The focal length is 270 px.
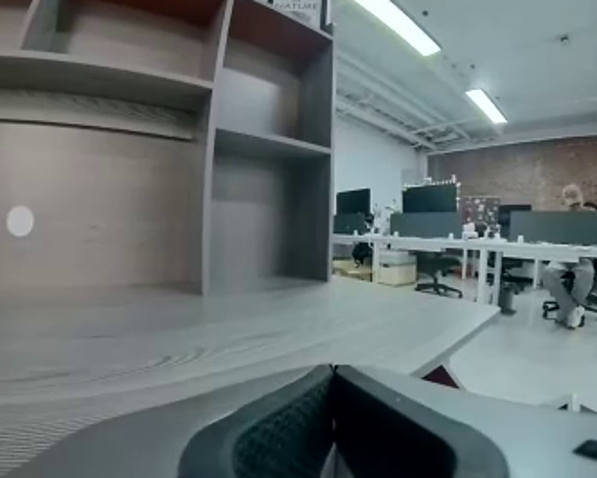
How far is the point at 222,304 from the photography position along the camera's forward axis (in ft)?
1.266

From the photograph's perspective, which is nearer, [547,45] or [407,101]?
[547,45]

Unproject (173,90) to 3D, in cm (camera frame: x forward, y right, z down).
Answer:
(41.4, -21.6, -24.8)

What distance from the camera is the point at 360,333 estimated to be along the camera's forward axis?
27.4 cm

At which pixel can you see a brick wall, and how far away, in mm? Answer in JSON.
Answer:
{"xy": [547, 160], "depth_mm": 3567}

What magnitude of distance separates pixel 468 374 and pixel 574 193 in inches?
85.56

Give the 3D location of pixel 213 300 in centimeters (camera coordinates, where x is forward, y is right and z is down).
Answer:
(40.3, -13.0, 9.3)

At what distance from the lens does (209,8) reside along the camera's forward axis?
451 millimetres

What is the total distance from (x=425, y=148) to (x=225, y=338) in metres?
5.824

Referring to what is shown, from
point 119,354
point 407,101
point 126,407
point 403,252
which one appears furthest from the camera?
point 407,101

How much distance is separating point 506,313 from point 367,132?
11.752 feet

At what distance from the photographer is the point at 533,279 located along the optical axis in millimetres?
3813

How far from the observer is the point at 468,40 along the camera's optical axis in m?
2.240

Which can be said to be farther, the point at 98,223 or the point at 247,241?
the point at 247,241

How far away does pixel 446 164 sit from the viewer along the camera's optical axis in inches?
196.93

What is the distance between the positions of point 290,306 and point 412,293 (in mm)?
226

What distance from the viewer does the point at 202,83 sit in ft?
1.329

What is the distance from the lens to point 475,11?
1.812 meters
